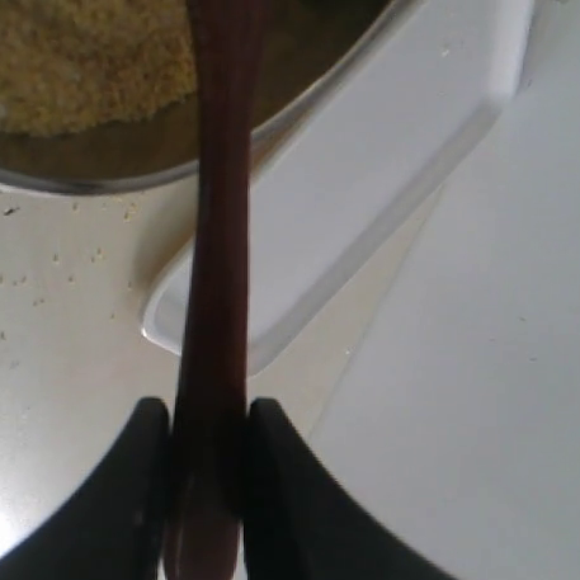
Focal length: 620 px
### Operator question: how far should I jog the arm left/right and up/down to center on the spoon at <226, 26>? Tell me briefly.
0.3 centimetres right and 7.4 centimetres up, then it's aligned.

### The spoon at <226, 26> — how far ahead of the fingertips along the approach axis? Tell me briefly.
0.9 centimetres in the pointing direction.

